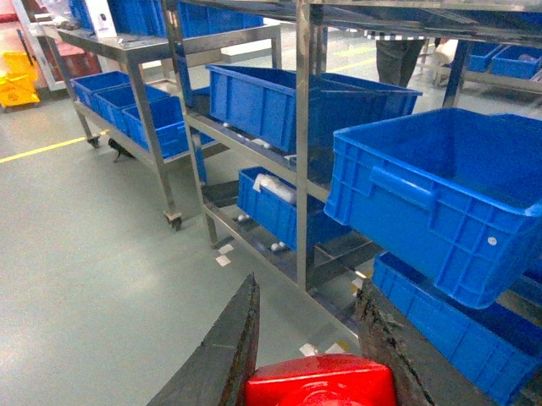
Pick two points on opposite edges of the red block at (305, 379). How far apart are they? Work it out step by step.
Real span ≈ 3.2 cm
Edge pixels: (249, 379), (392, 379)
Span in the image = 392 − 249 = 143 px
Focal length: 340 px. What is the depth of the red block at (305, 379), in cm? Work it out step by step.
Depth = focal length × real span ÷ span in the image = 340 × 3.2 ÷ 143 = 7.6 cm
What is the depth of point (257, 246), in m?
1.263
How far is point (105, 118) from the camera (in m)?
2.091
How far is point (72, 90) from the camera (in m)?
2.437
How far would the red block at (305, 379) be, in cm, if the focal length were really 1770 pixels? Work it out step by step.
Depth = focal length × real span ÷ span in the image = 1770 × 3.2 ÷ 143 = 39.6 cm
